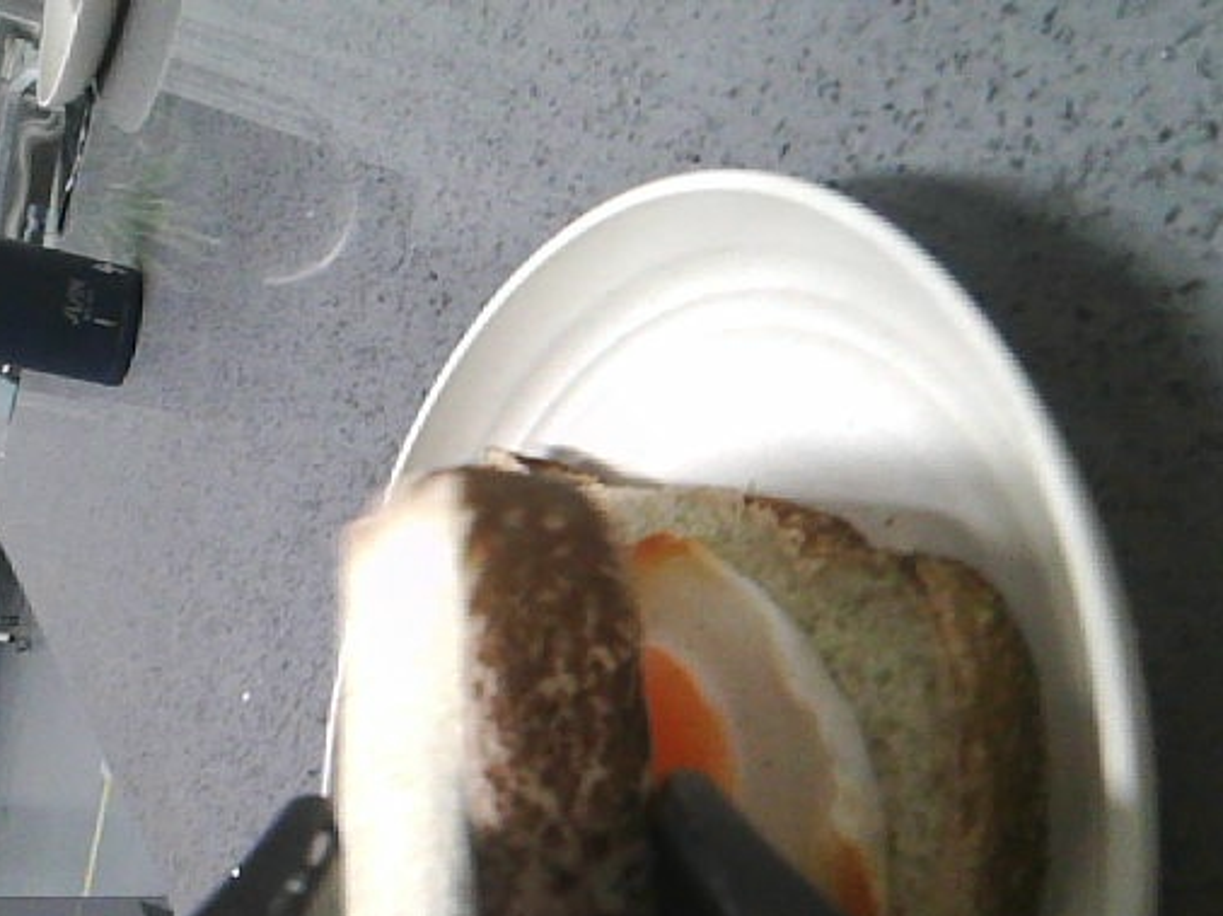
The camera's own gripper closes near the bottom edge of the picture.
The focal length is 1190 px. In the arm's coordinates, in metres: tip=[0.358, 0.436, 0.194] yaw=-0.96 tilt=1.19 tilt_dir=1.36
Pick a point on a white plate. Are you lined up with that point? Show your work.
White plate: at (728, 327)
Where the gripper would land if lowered straight down: (513, 878)
Offset right in the picture ~ -0.032 m (measured parallel to the ground, though from here the point appears right of the landing spot)
Offset up in the picture ~ 0.102 m
Picture right, in the arm's axes = (cos(yaw), sin(yaw)) = (cos(-0.96), sin(-0.96)) = (0.574, -0.819)
Picture up, in the arm's axes = (-sin(yaw), cos(yaw)) = (0.819, 0.574)
Move = offset right * picture right + offset up * picture up = -0.032 * (0.574, -0.819) + 0.102 * (0.819, 0.574) = (0.065, 0.085) m
Target = tip + move = (0.358, 0.436) + (0.065, 0.085) = (0.423, 0.521) m
Length of the move = sqrt(0.065**2 + 0.085**2) = 0.107 m
Lined up (within 0.02 m)? 0.107 >= 0.02, so no
